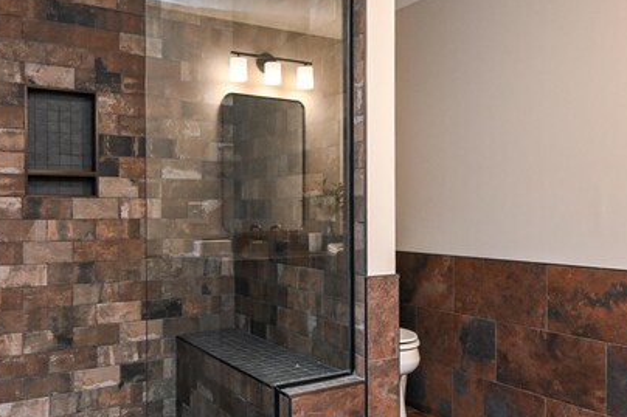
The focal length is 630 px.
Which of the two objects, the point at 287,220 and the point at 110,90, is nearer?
the point at 287,220

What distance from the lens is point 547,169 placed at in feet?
10.1

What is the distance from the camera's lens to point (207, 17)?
240cm

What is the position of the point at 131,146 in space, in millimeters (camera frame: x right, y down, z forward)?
(-951, -325, 3364)

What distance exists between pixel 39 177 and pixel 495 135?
236 cm

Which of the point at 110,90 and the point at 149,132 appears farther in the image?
the point at 110,90

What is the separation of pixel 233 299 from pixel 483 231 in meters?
1.56

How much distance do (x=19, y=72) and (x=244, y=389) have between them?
1.90 m

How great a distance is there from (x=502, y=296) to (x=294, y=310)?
1.29 metres

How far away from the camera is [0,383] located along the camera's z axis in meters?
3.07

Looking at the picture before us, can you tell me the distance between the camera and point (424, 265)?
12.6 feet

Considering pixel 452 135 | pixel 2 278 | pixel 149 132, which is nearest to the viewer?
pixel 149 132

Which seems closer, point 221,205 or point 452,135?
point 221,205

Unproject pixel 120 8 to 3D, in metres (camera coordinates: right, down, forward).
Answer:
(-1.00, -1.04, 3.34)

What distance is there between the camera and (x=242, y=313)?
256 cm

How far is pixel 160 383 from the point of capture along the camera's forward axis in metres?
2.53

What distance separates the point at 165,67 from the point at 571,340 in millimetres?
2184

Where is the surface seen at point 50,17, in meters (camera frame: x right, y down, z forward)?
(-1.29, -0.94, 3.19)

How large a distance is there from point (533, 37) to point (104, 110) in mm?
2220

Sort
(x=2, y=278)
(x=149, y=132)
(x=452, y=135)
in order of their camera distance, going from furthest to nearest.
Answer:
(x=452, y=135) > (x=2, y=278) > (x=149, y=132)

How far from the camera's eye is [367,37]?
2.50 m

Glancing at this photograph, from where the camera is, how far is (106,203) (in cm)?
330

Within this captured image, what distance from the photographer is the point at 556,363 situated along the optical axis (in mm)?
2989
